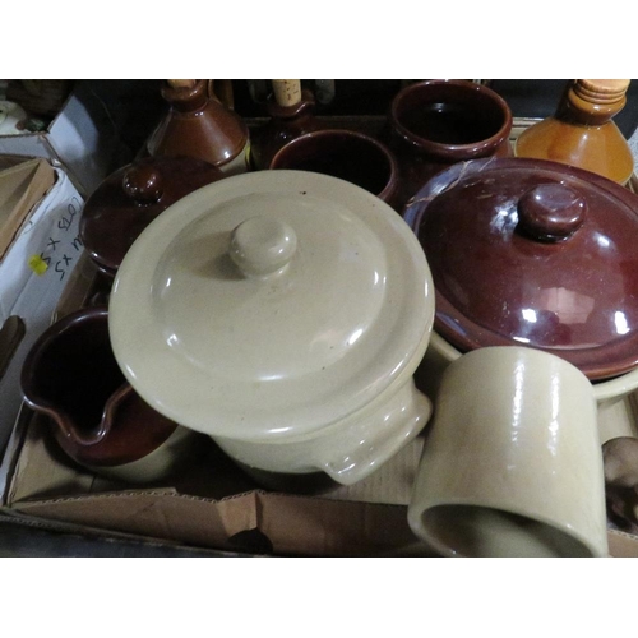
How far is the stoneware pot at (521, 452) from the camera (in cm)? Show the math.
Edge pixels: (507, 346), (507, 557)
True size: about 17.1 cm
Apparent size = 557 - 346 = 211 px
Focal length: about 530 px
Depth = focal length * true size / apparent size = 530 * 17.1 / 211 = 43.0 cm
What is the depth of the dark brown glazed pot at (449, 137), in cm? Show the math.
Edge pixels: (403, 88), (402, 211)
True size: about 17.7 cm
Apparent size = sqrt((403 - 402)^2 + (211 - 88)^2) = 123 px
Depth = focal length * true size / apparent size = 530 * 17.7 / 123 = 76.3 cm
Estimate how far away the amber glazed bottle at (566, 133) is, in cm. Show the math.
Edge pixels: (514, 153), (632, 154)
True size: about 16.6 cm
Apparent size = sqrt((632 - 514)^2 + (154 - 153)^2) = 118 px
Depth = focal length * true size / apparent size = 530 * 16.6 / 118 = 74.6 cm
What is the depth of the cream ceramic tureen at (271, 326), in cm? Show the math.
Edge pixels: (108, 326), (433, 326)
True size: about 23.8 cm
Apparent size = 433 - 108 = 325 px
Depth = focal length * true size / apparent size = 530 * 23.8 / 325 = 38.8 cm
